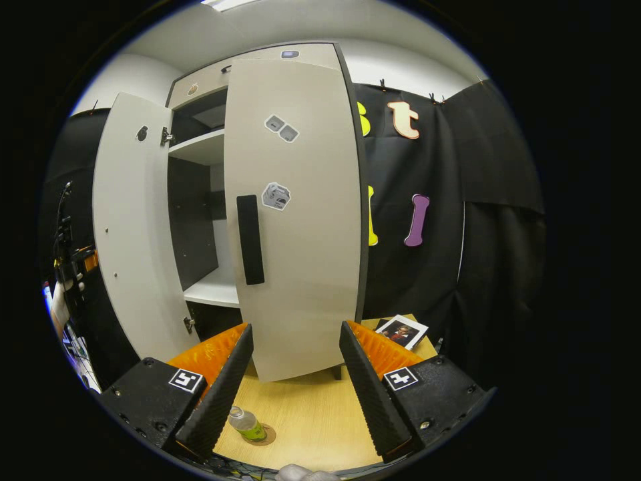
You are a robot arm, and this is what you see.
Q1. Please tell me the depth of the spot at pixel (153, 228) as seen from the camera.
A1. Somewhere near 391 millimetres.

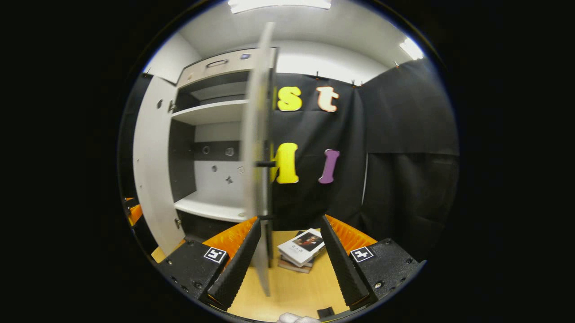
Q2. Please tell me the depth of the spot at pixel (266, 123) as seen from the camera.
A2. Somewhere near 397 millimetres.

